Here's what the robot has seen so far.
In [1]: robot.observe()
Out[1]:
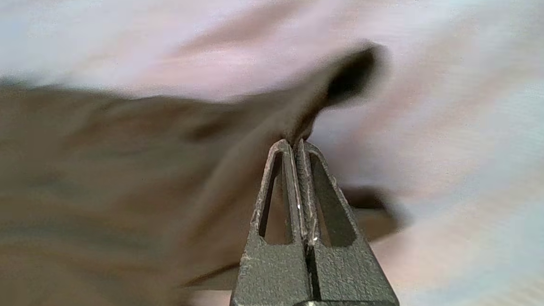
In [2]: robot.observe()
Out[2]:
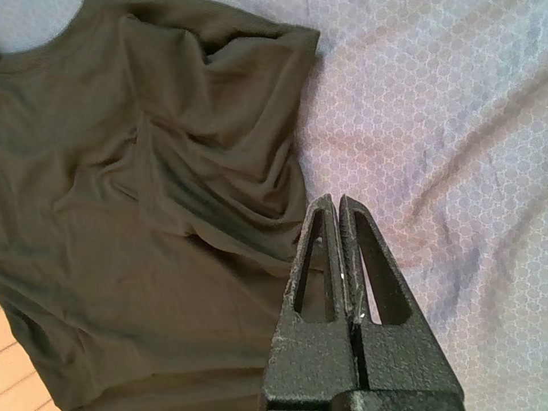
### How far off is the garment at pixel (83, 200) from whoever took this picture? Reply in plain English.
I'd estimate 37.2 cm.

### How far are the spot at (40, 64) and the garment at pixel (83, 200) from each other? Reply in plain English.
They're about 13.0 cm apart.

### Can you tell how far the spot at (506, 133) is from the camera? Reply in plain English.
Around 20.3 cm.

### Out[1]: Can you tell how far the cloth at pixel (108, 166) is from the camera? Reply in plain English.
It's 25.3 cm away.

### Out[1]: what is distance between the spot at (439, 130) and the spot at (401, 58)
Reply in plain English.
4.3 cm or so.

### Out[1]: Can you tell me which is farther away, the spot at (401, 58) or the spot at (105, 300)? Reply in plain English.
The spot at (105, 300) is the more distant one.

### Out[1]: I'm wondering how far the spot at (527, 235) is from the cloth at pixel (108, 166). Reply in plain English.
About 28.5 cm apart.

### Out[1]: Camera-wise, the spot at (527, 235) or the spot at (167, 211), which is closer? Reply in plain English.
The spot at (527, 235) is in front.

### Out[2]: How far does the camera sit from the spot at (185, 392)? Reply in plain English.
Roughly 37.4 cm from the viewpoint.

